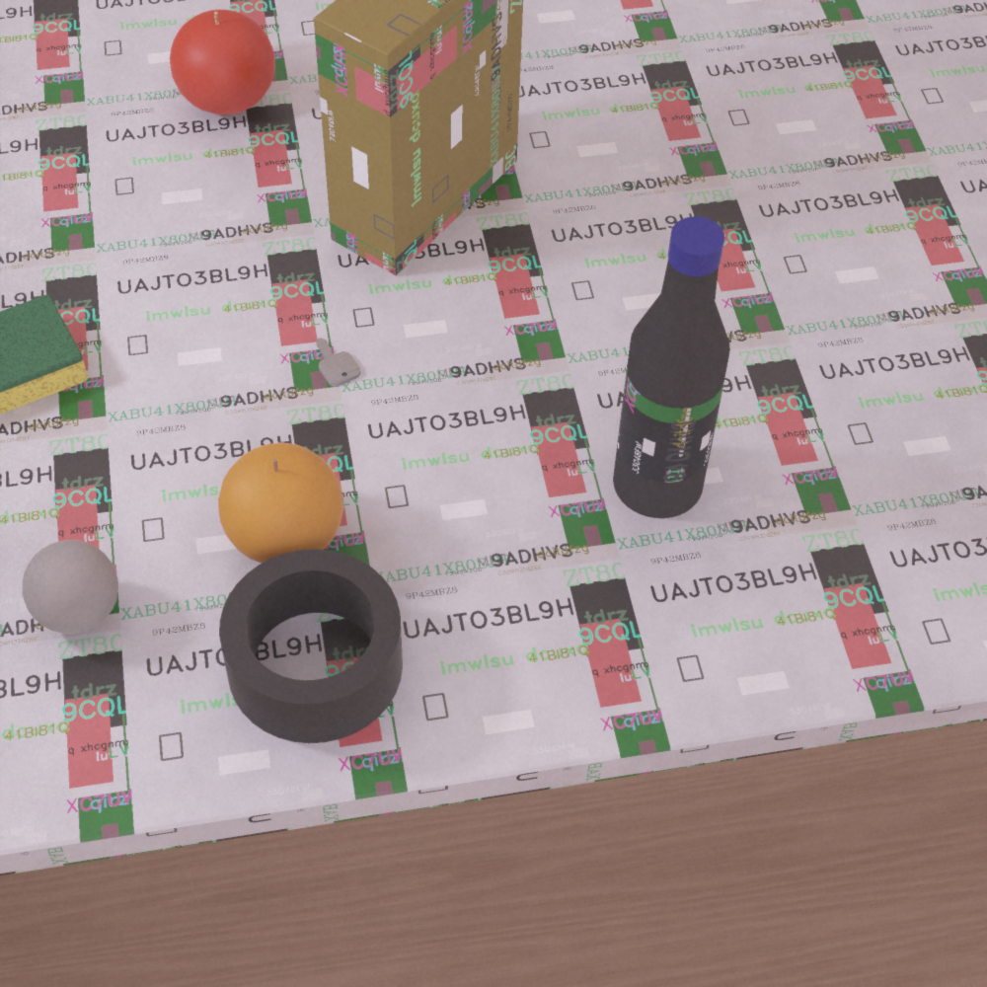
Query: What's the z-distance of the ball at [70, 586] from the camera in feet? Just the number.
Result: 3.4
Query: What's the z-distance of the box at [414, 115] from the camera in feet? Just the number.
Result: 3.8
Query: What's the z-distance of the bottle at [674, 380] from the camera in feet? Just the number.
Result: 3.4
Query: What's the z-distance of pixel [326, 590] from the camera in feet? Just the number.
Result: 3.5
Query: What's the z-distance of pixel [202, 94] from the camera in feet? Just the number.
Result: 4.3
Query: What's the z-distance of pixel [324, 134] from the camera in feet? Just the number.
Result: 3.9
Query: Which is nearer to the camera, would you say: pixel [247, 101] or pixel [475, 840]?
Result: pixel [247, 101]
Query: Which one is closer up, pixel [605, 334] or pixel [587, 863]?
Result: pixel [605, 334]
